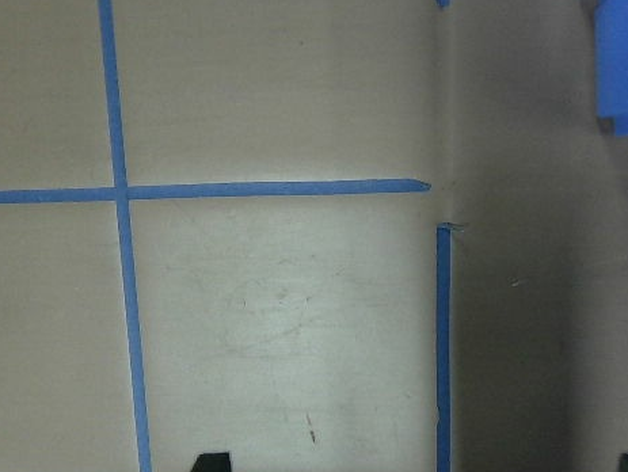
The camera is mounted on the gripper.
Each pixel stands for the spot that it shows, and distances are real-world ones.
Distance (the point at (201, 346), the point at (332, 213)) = 15cm
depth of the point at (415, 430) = 47cm
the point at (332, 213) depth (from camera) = 46cm
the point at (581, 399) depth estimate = 45cm
